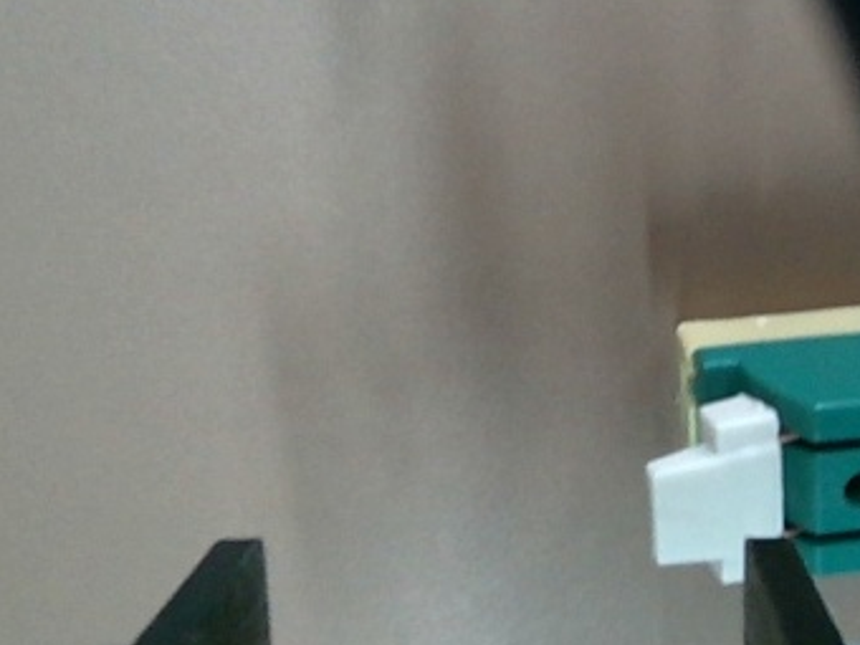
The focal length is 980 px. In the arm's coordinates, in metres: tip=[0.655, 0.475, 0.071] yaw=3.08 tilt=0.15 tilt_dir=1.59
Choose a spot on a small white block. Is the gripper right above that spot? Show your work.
Small white block: at (717, 491)
Spot straight below the gripper: (516, 380)
Gap right in the picture ≈ 0.041 m
Gap up in the picture ≈ -0.004 m
Picture right, in the arm's axes = (cos(yaw), sin(yaw)) = (cos(3.08), sin(3.08)) = (-0.998, 0.062)
Picture up, in the arm's axes = (-sin(yaw), cos(yaw)) = (-0.062, -0.998)
Move = gap right * picture right + gap up * picture up = 0.041 * (-0.998, 0.062) + (-0.004) * (-0.062, -0.998) = (-0.041, 0.007) m
Goal = tip + move = (0.655, 0.475) + (-0.041, 0.007) = (0.614, 0.482) m
Distance to move = sqrt((-0.041)^2 + 0.007^2) = 0.042 m
Lined up (within 0.02 m)? 0.042 >= 0.02, so no
